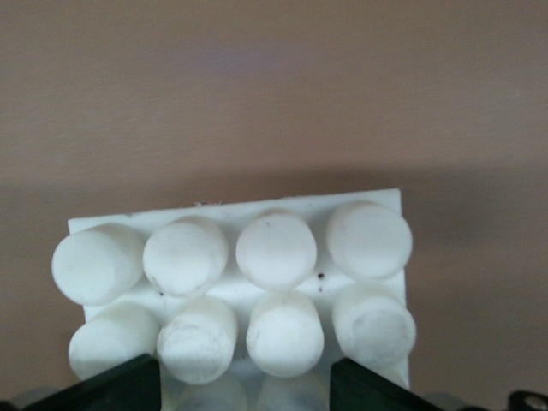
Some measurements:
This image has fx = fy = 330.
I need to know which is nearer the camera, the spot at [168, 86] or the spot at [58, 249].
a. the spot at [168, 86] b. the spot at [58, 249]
b
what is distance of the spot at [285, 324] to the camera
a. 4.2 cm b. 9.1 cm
b
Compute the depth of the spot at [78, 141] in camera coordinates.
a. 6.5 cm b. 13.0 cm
b
